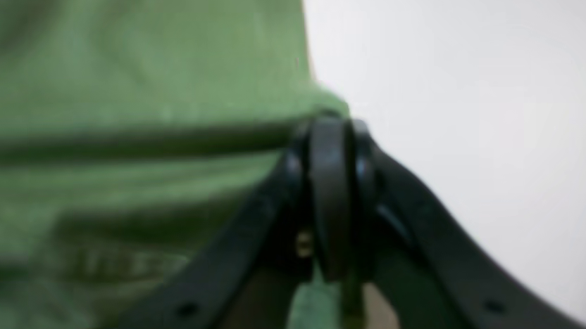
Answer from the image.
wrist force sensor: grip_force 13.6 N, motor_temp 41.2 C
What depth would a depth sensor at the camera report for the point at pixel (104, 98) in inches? 6.5
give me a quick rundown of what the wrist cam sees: A blurry close-up of folded green cloth fills the left side, with a plain pale surface on the right. Dark gripper fingers reach in from the bottom and meet at the edge of the cloth.
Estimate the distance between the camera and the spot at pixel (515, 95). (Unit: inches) 6.2
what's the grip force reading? 13.6 N
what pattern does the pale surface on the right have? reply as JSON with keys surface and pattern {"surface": "pale surface on the right", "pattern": "plain, no visible pattern"}
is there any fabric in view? Yes, there's green fabric in view.
